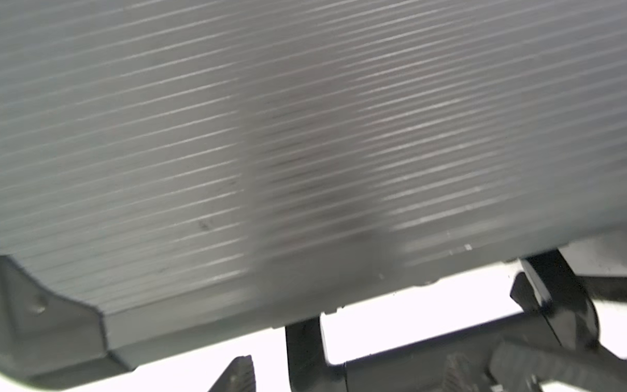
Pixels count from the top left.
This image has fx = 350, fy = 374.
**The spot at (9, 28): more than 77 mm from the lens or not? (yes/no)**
yes

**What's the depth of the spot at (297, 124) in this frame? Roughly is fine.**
129 mm

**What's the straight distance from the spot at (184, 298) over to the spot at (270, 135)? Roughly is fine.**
62 mm

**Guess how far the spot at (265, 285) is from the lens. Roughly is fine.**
130 mm

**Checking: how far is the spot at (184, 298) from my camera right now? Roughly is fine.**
125 mm

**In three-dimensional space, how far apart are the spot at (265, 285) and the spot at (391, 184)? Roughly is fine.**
59 mm

